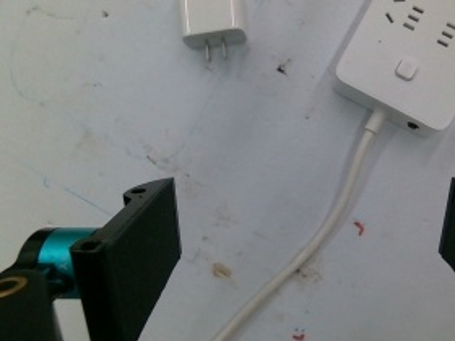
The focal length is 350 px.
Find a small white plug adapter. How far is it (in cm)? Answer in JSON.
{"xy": [213, 18], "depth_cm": 25.0}
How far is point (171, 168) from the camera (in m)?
0.28
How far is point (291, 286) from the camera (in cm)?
27.0
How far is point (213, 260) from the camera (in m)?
0.28
